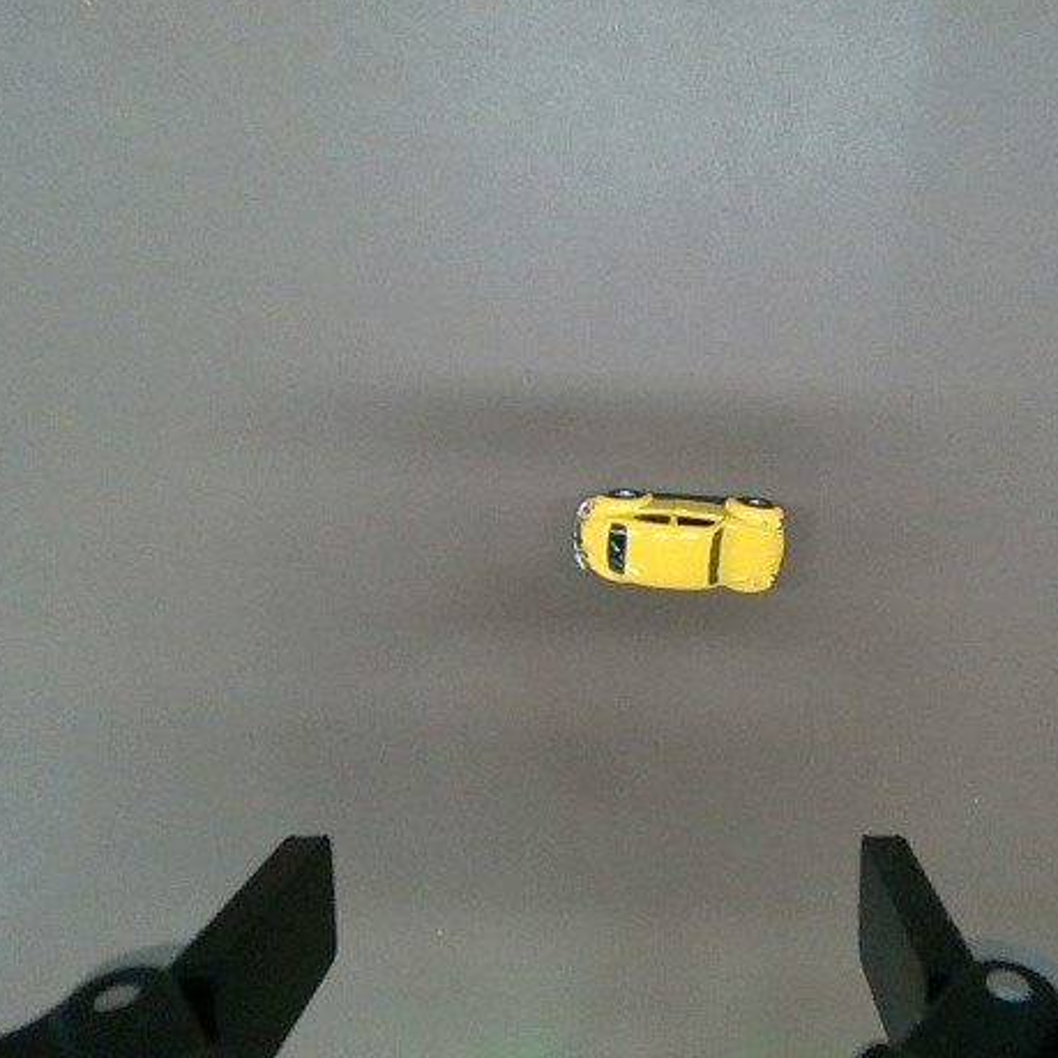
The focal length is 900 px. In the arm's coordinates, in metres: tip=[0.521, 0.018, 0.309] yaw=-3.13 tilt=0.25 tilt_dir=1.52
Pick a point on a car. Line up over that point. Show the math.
Car: at (662, 540)
Spot straight below the gripper: (646, 428)
Error right in the picture: about 0.008 m
Error up in the picture: about -0.048 m
Picture right, in the arm's axes = (cos(yaw), sin(yaw)) = (cos(-3.13), sin(-3.13)) = (-1.000, -0.012)
Picture up, in the arm's axes = (-sin(yaw), cos(yaw)) = (0.012, -1.000)
Move = error right * picture right + error up * picture up = 0.008 * (-1.000, -0.012) + (-0.048) * (0.012, -1.000) = (-0.009, 0.048) m
New position = tip + move = (0.521, 0.018) + (-0.009, 0.048) = (0.512, 0.066) m
Length of the move = sqrt((-0.009)^2 + 0.048^2) = 0.049 m
Lined up before the move (within 0.02 m)? 0.049 >= 0.02, so no
